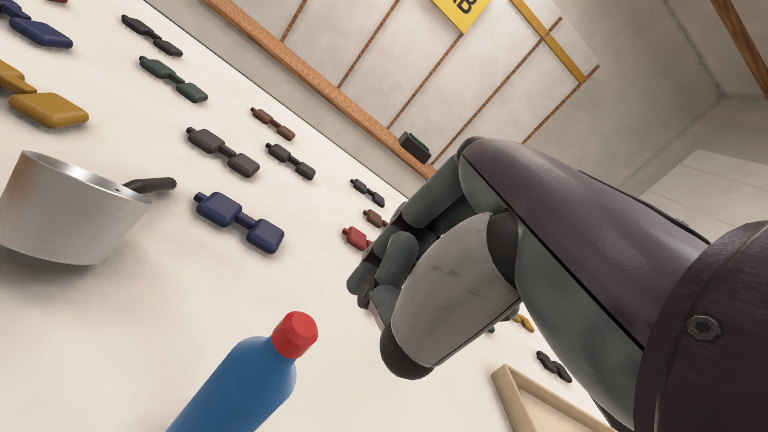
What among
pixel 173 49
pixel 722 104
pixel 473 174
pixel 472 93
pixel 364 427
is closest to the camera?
pixel 473 174

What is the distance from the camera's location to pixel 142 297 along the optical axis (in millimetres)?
346

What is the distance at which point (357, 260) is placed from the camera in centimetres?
73.9

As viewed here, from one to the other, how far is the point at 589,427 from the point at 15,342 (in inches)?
47.50

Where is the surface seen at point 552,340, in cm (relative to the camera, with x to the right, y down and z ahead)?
(3.6, 2.7, 6.4)

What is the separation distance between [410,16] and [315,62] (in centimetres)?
132.2

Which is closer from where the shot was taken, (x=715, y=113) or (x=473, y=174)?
(x=473, y=174)

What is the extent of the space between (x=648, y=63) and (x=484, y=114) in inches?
96.56

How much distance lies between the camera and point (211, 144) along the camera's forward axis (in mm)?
649

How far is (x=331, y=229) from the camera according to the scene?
77.1 centimetres

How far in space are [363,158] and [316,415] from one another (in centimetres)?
263.9

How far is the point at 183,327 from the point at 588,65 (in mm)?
5245

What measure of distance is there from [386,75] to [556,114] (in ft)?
8.69

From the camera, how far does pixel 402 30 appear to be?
376.9 centimetres

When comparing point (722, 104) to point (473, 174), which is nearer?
point (473, 174)

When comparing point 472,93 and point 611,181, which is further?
point 611,181

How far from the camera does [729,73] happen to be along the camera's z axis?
4138 mm

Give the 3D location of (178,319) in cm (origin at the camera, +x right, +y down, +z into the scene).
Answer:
(-24.3, 12.3, 35.4)

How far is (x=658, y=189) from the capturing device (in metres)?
4.29

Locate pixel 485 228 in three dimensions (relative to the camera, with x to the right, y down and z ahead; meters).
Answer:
(0.028, 0.003, 0.083)

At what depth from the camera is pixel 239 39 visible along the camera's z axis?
241.1cm

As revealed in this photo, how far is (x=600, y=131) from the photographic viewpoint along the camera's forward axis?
466.2 cm

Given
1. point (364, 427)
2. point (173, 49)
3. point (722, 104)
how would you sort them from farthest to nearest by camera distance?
point (722, 104), point (173, 49), point (364, 427)
